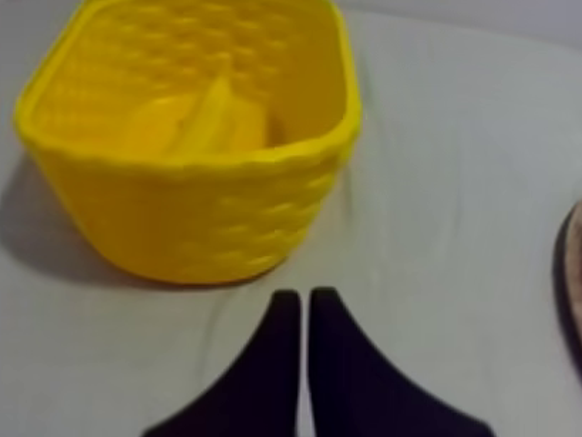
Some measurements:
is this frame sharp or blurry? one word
Blurry

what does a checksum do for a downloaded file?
It lets you check that the file wasn't corrupted or changed in transit.

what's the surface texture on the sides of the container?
It has a bumpy, woven-looking texture.

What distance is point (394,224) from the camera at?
41.0 cm

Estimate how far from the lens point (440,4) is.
64.3 cm

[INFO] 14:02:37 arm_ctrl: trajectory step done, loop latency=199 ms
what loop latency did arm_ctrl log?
The logged loop latency was 199 ms.

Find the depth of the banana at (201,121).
44.8 cm

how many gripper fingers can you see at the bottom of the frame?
Two gripper fingers are visible.

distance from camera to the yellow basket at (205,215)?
28.7 cm

